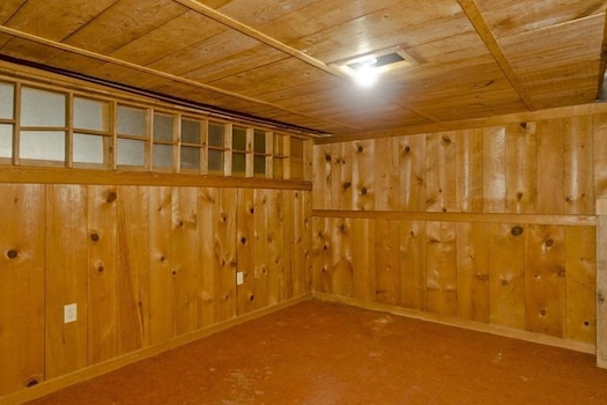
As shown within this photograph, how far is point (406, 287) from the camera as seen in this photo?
11.9ft

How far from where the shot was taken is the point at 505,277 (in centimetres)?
309

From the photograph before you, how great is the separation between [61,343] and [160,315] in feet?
2.10

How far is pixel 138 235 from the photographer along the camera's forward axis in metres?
2.72

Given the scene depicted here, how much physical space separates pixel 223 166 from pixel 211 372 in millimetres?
1682

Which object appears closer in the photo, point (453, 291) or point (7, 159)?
point (7, 159)

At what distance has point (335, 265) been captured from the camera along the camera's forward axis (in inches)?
163

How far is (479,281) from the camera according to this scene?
10.5ft

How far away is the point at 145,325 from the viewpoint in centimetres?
277

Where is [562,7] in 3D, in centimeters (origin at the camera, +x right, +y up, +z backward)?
(98, 73, -135)

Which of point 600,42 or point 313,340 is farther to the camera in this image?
point 313,340

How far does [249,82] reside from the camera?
7.59ft

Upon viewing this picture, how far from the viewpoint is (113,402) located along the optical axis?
2.17 meters

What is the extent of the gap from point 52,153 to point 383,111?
7.65 feet

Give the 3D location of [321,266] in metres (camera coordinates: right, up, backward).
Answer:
(0.22, -0.73, -4.24)

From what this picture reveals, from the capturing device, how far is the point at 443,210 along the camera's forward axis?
3.40m

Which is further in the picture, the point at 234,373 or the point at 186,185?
the point at 186,185

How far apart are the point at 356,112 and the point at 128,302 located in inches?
88.3

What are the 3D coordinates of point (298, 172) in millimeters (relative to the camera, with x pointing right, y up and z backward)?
(-47, 331, -4174)

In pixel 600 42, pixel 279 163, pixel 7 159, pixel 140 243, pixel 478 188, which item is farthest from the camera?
pixel 279 163

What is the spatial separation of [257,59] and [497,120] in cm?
223

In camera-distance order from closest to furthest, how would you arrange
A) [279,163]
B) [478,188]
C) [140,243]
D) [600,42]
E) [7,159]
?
[600,42] → [7,159] → [140,243] → [478,188] → [279,163]

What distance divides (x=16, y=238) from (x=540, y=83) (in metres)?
3.23
